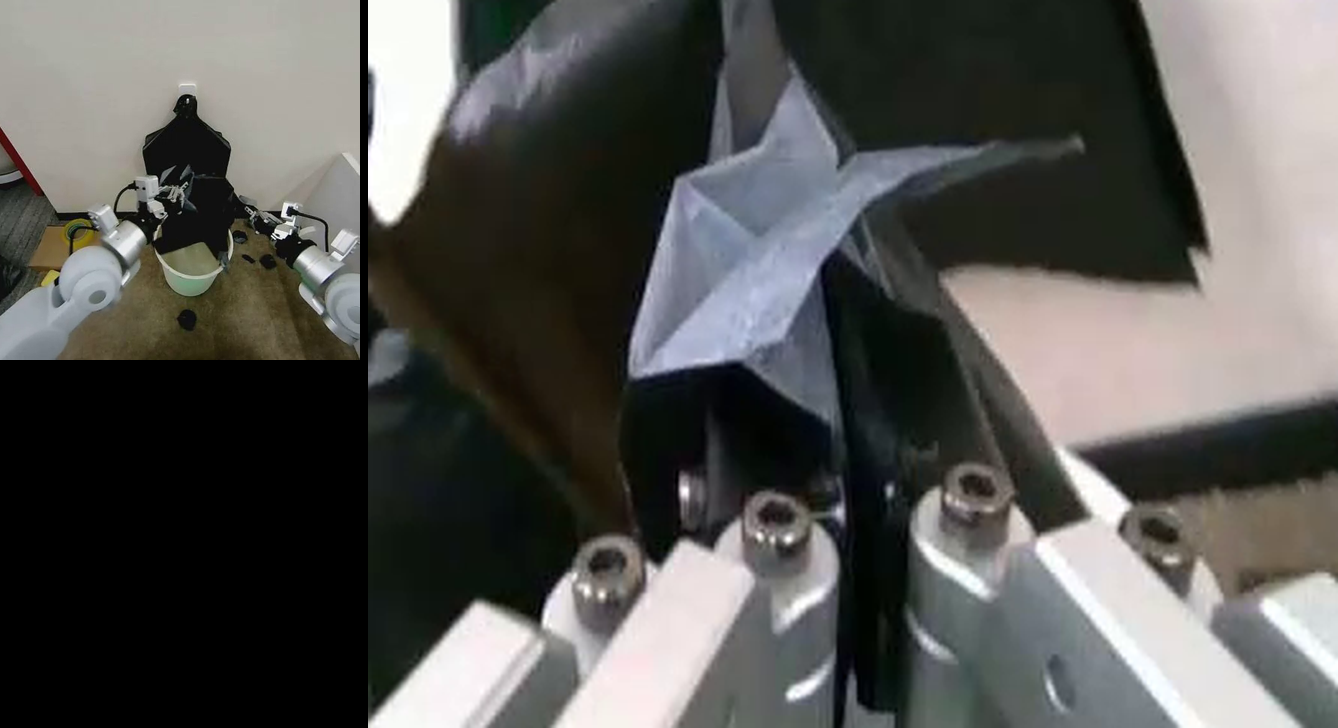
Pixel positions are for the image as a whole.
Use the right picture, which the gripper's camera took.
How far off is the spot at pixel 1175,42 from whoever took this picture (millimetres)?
I'd say 405 mm.
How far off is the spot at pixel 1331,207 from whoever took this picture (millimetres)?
I'd say 448 mm.
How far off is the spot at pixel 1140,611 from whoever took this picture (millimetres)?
I'd say 76 mm.
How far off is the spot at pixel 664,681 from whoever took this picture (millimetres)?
I'd say 69 mm.
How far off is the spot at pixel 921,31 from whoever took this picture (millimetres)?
I'd say 376 mm.
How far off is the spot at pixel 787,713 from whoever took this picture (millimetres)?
I'd say 91 mm.
